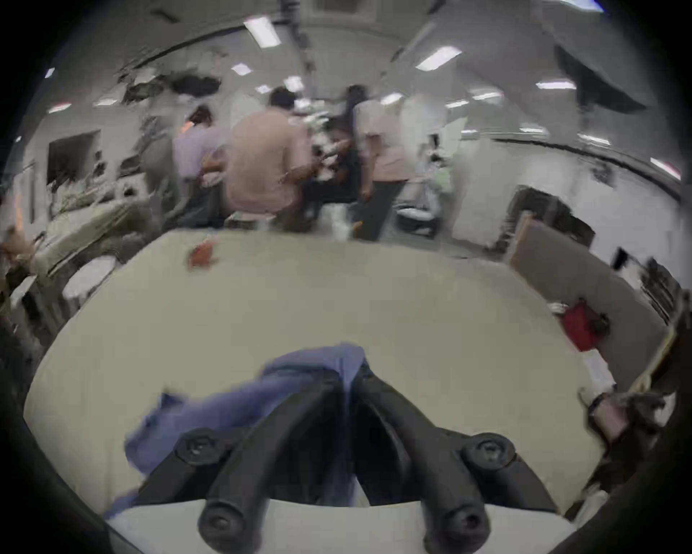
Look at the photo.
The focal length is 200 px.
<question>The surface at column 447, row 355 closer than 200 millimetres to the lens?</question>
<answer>No</answer>
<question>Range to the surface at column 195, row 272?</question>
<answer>547 millimetres</answer>
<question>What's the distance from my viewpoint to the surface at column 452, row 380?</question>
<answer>375 millimetres</answer>
